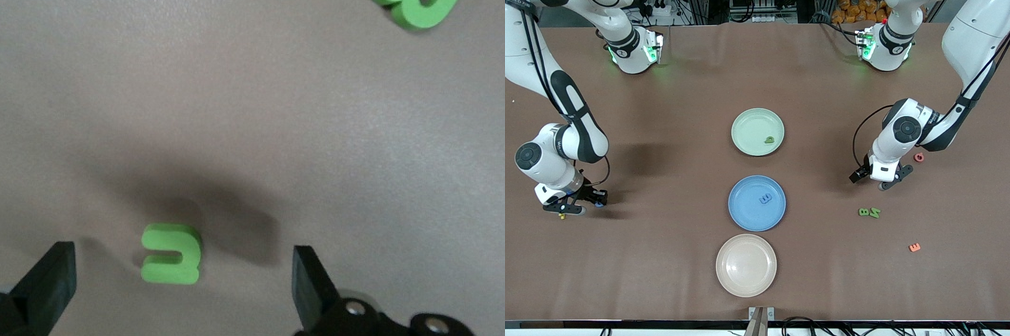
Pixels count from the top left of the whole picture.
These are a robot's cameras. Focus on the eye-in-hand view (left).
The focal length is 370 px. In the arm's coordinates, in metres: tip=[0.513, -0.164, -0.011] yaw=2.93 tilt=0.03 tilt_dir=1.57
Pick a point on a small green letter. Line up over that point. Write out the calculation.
Small green letter: pixel (190, 254)
Where the gripper would land: (184, 262)
Gap right in the picture ≈ 0.003 m
Gap up in the picture ≈ 0.011 m
Picture right, in the arm's axes = (cos(yaw), sin(yaw)) = (cos(2.93), sin(2.93)) = (-0.978, 0.210)
Picture up, in the arm's axes = (-sin(yaw), cos(yaw)) = (-0.210, -0.978)
Move = gap right × picture right + gap up × picture up = 0.003 × (-0.978, 0.210) + 0.011 × (-0.210, -0.978) = (-0.005, -0.010) m
Target = tip + move = (0.513, -0.164) + (-0.005, -0.010) = (0.508, -0.174) m
Length of the move = √((-0.005)² + (-0.010)²) = 0.011 m
Lined up already (within 0.02 m)? 0.011 < 0.02, so yes
